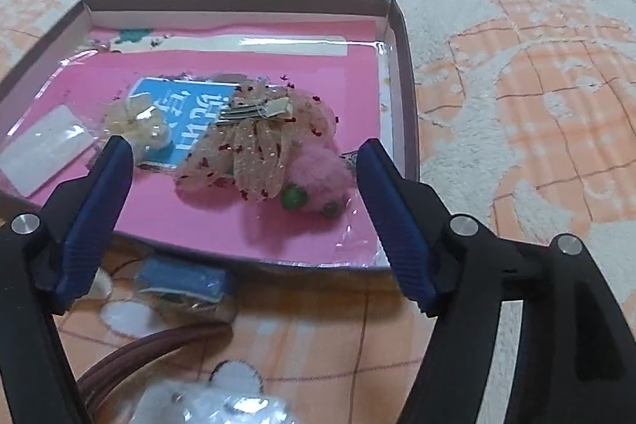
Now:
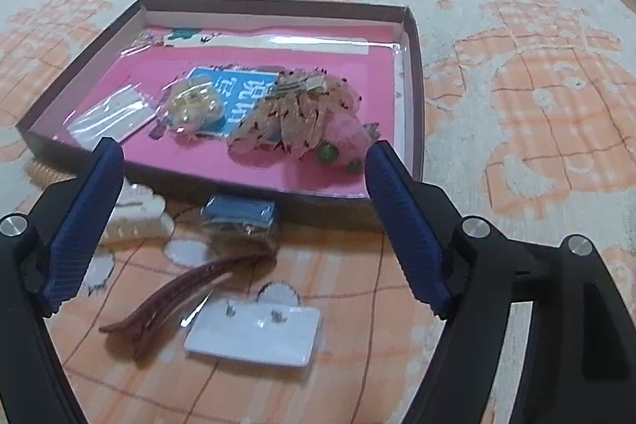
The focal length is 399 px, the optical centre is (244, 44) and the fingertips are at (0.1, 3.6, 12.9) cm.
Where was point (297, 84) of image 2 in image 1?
[254, 108]
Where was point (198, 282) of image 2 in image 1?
[145, 352]
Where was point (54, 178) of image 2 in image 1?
out of view
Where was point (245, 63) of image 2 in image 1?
[200, 72]
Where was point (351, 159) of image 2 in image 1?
[325, 203]
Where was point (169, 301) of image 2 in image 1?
[113, 373]
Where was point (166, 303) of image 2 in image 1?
[110, 375]
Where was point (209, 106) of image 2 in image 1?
[151, 132]
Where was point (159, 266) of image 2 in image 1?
[95, 335]
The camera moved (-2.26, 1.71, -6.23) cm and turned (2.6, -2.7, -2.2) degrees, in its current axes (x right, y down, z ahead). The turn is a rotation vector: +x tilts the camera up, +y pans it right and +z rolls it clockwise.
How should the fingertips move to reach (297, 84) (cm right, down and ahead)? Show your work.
Same point in image 1: (254, 108)
Lens distortion: small
Without the rotation = (254, 108) rotated by (-2.6, 2.7, 2.2) degrees = (270, 128)
Disparity in y = 128 - 84 = 44 px
Pixels from centre = 128 - 44 = 84 px
Depth = (focal length * move down - pixels from centre * move ahead) / disparity = (399 * 1.71 - 84 * (-6.23)) / 44 = (682.29 - (-523.32)) / 44 = 1205.61 / 44 = 27.4 cm
Right of the camera = (x - centre x) * depth / focal length = (297 - 244) * 27.4 / 399 = 3.6 cm
Down from the camera = (y - centre y) * depth / focal length = (84 - 44) * 27.4 / 399 = 2.7 cm
From the fingertips = (right, down, depth) - fingertips = (3.6, 2.7, 27.4) - (0.1, 3.6, 12.9) = (3.5, -0.9, 14.5) cm
Between the fingers? no
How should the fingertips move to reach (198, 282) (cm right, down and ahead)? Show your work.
Same point in image 1: (145, 352)
Lens distortion: too large to triangulate
Depth ~ 18.9 cm
Right of the camera ~ -2.5 cm
Down from the camera ~ 13.0 cm
From the fingertips = (right, down, depth) - fingertips = (-2.5, 13.0, 18.9) - (0.1, 3.6, 12.9) = (-2.6, 9.4, 6.0) cm
Between the fingers? no
